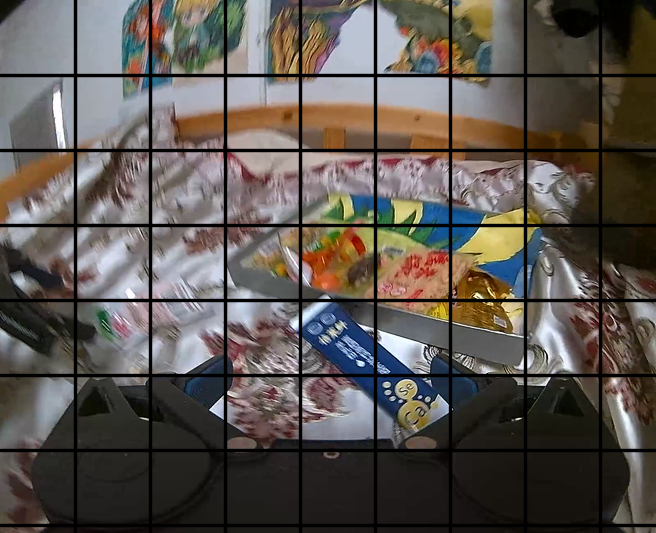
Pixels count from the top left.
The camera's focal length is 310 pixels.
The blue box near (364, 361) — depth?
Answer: 24.2 centimeters.
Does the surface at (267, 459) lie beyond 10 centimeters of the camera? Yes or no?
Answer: No.
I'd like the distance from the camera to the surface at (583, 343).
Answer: 21.2 centimeters.
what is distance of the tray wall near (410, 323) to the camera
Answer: 26.2 centimeters.
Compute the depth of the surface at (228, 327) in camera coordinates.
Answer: 29.5 centimeters.
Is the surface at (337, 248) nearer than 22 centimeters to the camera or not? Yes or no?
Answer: No.
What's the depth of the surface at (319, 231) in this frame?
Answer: 43.6 centimeters.
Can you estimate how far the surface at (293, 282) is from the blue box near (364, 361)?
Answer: 12.2 centimeters.
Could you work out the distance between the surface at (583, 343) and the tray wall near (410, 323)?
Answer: 17.6 centimeters.
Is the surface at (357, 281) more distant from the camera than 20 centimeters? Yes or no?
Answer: Yes.
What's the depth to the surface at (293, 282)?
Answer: 32.1 centimeters.
